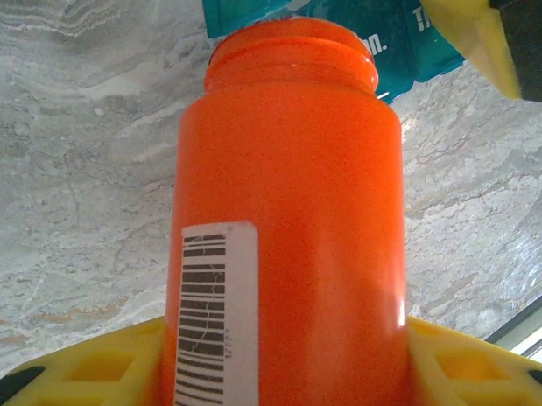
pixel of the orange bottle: (x=292, y=213)
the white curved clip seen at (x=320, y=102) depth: no white curved clip in this image
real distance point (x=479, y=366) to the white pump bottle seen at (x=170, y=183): can't see any white pump bottle
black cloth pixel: no black cloth in this image
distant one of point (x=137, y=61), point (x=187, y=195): point (x=137, y=61)
